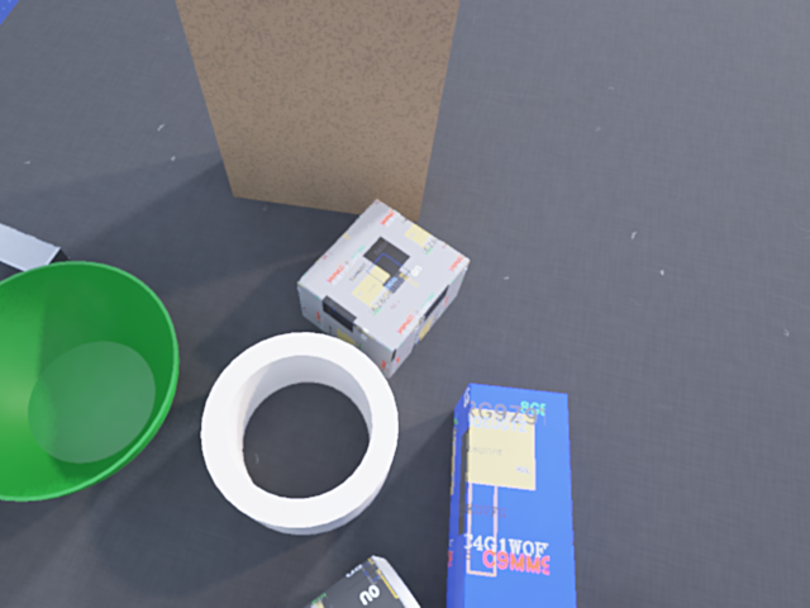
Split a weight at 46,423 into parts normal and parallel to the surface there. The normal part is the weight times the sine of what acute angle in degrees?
90
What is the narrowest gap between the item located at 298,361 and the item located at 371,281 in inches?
0.4
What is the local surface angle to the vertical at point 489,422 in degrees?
90
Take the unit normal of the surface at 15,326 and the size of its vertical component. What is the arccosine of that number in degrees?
63
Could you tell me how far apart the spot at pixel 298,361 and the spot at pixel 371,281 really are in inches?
2.5
